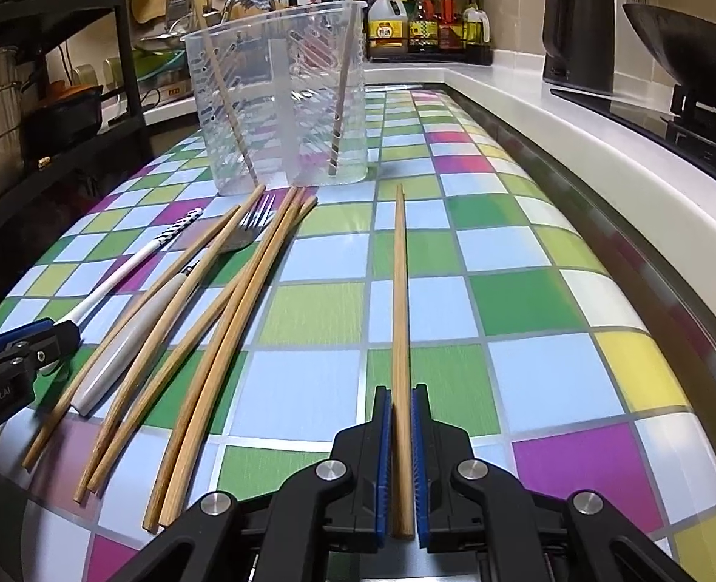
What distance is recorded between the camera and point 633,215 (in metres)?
0.18

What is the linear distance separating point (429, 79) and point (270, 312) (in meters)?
0.81

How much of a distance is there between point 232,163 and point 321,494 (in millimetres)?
299

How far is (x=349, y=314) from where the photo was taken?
17.2cm

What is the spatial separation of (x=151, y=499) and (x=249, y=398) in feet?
0.19

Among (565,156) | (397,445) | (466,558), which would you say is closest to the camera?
(466,558)

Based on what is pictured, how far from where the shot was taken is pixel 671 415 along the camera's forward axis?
101 millimetres

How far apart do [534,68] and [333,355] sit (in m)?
1.04

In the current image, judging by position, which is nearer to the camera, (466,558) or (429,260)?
(466,558)

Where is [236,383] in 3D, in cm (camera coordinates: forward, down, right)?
(14.5, 3.7, -5.1)

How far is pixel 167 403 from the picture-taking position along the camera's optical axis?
5.45 inches

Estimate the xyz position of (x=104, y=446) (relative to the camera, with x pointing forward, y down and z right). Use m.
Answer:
(0.118, 0.062, -0.107)

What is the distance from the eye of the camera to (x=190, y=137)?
22.35 inches

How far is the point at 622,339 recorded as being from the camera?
0.13 m

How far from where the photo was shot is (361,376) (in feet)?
0.47

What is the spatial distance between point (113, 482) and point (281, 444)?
0.244 ft

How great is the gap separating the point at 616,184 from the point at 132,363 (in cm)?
30.4

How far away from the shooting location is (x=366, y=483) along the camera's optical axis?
76 mm

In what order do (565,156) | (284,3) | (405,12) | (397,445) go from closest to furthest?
(397,445)
(565,156)
(405,12)
(284,3)

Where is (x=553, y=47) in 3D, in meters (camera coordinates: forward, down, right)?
(0.518, -0.468, 0.349)

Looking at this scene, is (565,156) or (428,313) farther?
(565,156)

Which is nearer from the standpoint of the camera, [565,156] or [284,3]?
[565,156]

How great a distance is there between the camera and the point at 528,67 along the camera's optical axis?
0.81 metres
